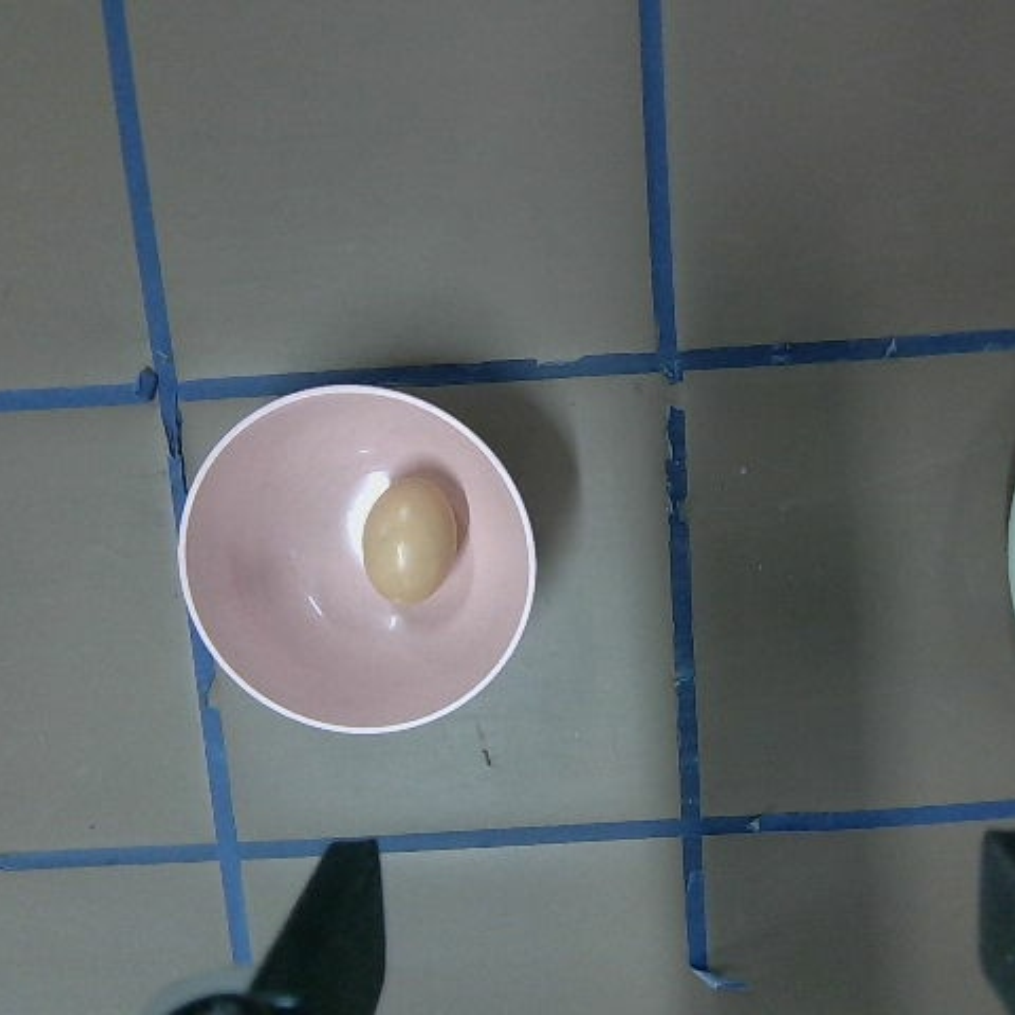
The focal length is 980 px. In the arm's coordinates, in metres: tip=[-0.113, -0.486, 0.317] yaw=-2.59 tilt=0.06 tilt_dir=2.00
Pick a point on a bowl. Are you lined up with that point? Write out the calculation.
Bowl: at (273, 612)
Spot straight below the gripper: (628, 519)
Error right in the picture ≈ -0.164 m
Error up in the picture ≈ -0.037 m
Picture right, in the arm's axes = (cos(yaw), sin(yaw)) = (cos(-2.59), sin(-2.59)) = (-0.852, -0.524)
Picture up, in the arm's axes = (-sin(yaw), cos(yaw)) = (0.524, -0.852)
Move = error right × picture right + error up × picture up = -0.164 × (-0.852, -0.524) + (-0.037) × (0.524, -0.852) = (0.120, 0.117) m
Target = tip + move = (-0.113, -0.486) + (0.120, 0.117) = (0.007, -0.369) m
Length of the move = √(0.120² + 0.117²) = 0.168 m
Lined up (within 0.02 m)? 0.168 ≥ 0.02, so no
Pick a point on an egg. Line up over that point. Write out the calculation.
Egg: at (407, 540)
Spot straight below the gripper: (628, 519)
Error right in the picture ≈ -0.100 m
Error up in the picture ≈ -0.002 m
Picture right, in the arm's axes = (cos(yaw), sin(yaw)) = (cos(-2.59), sin(-2.59)) = (-0.852, -0.524)
Picture up, in the arm's axes = (-sin(yaw), cos(yaw)) = (0.524, -0.852)
Move = error right × picture right + error up × picture up = -0.100 × (-0.852, -0.524) + (-0.002) × (0.524, -0.852) = (0.084, 0.054) m
Target = tip + move = (-0.113, -0.486) + (0.084, 0.054) = (-0.029, -0.432) m
Length of the move = √(0.084² + 0.054²) = 0.100 m
Lined up to begin with (within 0.02 m)? 0.100 ≥ 0.02, so no
